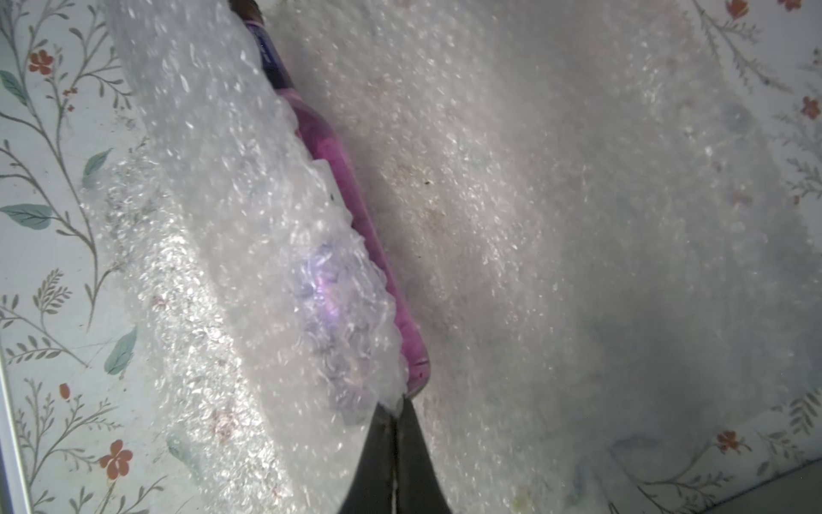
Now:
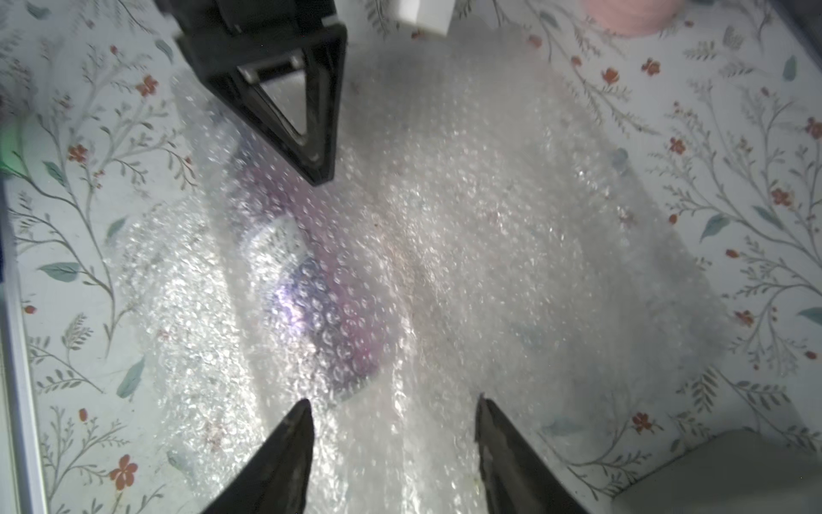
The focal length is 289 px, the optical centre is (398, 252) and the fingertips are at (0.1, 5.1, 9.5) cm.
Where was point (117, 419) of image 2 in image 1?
[106, 399]
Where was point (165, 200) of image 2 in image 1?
[156, 132]
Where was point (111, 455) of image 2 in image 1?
[100, 439]
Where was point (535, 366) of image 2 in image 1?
[614, 371]
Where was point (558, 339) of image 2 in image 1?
[645, 340]
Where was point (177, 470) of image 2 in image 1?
[180, 461]
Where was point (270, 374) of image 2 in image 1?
[293, 360]
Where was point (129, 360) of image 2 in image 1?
[118, 330]
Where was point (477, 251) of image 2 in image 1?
[553, 225]
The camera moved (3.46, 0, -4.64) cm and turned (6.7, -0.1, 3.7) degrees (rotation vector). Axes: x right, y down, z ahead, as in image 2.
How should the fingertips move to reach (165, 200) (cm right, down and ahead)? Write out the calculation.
In image 1: (156, 132)
Lens distortion: small, but non-square pixels can throw off triangulation
Depth ≈ 23.4 cm
Right of the camera ≈ -18.9 cm
Down from the camera ≈ -3.9 cm
From the fingertips = (right, down, depth) - fingertips = (-18.9, -3.9, 23.4) - (0.1, 5.1, 9.5) = (-19.0, -9.0, 13.9) cm
Is that point where the fingertips would close? no
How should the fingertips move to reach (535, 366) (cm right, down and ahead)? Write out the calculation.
In image 1: (614, 371)
Lens distortion: small
Without the rotation = (614, 371) rotated by (-6.7, 0.1, -3.7) degrees = (635, 397)
Disparity in x = 635 - 535 = 100 px
Pixels from centre = 635 - 398 = 237 px
Depth = (focal length · move right - pixels from centre · move ahead) / disparity = (289 · 3.46 - 237 · (-4.64)) / 100 = (999.94 - (-1099.68)) / 100 = 2099.62 / 100 = 21.0 cm
Right of the camera ≈ 10.0 cm
Down from the camera ≈ 7.8 cm
From the fingertips = (right, down, depth) - fingertips = (10.0, 7.8, 21.0) - (0.1, 5.1, 9.5) = (9.9, 2.7, 11.5) cm
Is that point where the fingertips would close? no
